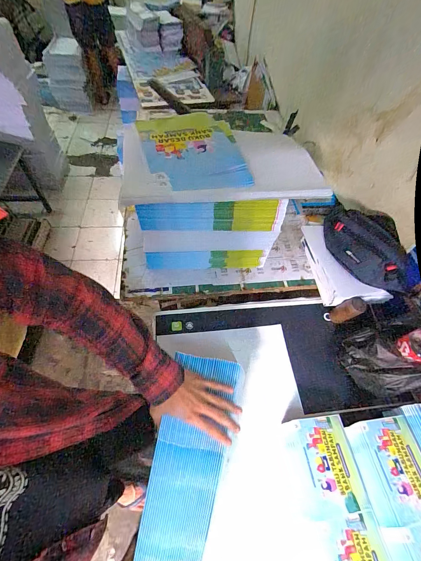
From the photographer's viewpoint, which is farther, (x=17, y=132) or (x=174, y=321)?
(x=17, y=132)

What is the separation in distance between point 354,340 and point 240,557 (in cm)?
46.5

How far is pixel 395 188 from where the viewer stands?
71.8 centimetres

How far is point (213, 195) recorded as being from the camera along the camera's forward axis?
1.772ft

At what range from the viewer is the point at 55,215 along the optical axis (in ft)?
6.627

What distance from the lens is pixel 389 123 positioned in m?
0.721

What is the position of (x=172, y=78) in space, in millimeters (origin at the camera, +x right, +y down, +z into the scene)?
(-233, -1245, 1623)

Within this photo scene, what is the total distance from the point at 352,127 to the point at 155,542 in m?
1.123

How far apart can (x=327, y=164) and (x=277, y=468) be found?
38.42 inches

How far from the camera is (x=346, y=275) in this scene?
2.234 feet

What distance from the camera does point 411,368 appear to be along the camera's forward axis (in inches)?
20.98

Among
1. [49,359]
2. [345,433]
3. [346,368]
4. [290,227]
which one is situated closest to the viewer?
[49,359]

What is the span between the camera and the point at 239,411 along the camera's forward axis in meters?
0.486

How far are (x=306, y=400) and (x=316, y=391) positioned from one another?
3.2cm

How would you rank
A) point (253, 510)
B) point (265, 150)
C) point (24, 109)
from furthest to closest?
point (24, 109)
point (265, 150)
point (253, 510)

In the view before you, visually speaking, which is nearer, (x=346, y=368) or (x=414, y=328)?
(x=414, y=328)

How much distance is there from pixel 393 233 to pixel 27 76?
2.544 metres

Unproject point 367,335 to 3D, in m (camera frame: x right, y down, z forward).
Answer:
(0.360, 0.126, 0.609)

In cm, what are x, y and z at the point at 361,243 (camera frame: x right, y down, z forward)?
(38.5, -9.4, 67.5)

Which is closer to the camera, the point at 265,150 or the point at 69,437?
the point at 69,437

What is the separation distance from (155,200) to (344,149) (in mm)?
728

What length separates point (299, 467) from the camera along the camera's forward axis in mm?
496

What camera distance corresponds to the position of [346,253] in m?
0.687
